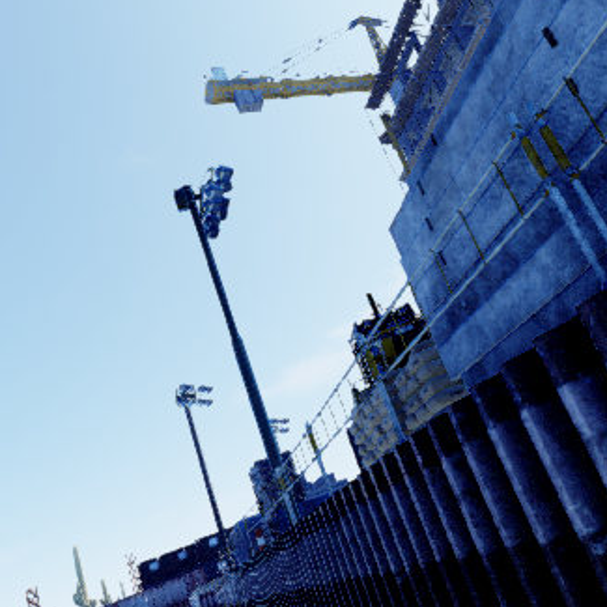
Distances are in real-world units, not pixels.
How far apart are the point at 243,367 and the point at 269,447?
2467 mm

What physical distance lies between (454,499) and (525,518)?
1078 millimetres

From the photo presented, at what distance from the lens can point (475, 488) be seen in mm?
5120

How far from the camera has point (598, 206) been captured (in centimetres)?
385

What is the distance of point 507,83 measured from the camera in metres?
4.52

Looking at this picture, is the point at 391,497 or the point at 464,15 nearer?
the point at 391,497

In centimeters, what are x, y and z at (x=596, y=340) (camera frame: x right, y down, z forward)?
(169, 21, 324)

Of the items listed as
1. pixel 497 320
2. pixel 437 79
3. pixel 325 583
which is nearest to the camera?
pixel 497 320

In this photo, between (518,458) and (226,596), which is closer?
(518,458)

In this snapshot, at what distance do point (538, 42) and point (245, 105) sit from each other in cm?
6593

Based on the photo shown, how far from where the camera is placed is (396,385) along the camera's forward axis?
8.68m

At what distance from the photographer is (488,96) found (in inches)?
188

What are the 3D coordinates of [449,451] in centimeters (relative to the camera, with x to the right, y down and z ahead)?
(136, 134, 531)

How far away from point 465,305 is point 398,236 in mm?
1390

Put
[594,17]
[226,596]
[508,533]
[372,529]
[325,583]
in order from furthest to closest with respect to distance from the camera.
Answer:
[226,596], [325,583], [372,529], [508,533], [594,17]

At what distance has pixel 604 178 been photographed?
3805mm

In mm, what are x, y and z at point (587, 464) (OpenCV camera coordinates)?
(1885, 1058, 3729)

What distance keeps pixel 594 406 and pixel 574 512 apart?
2.66 ft

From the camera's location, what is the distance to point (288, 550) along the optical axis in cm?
1323

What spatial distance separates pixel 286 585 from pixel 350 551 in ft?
21.4

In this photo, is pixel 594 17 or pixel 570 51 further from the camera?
pixel 570 51

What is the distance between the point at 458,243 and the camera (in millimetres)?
5597

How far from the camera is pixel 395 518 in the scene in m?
6.93
